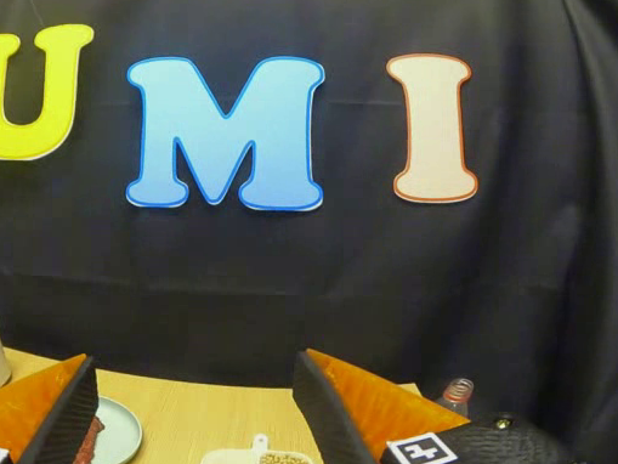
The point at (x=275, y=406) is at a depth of 23.0 in.
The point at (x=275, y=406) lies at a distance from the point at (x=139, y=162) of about 20.6 in.
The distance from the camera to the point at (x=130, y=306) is 25.6 in.
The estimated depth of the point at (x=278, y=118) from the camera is 24.7 in.
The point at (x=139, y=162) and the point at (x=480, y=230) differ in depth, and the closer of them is the point at (x=139, y=162).
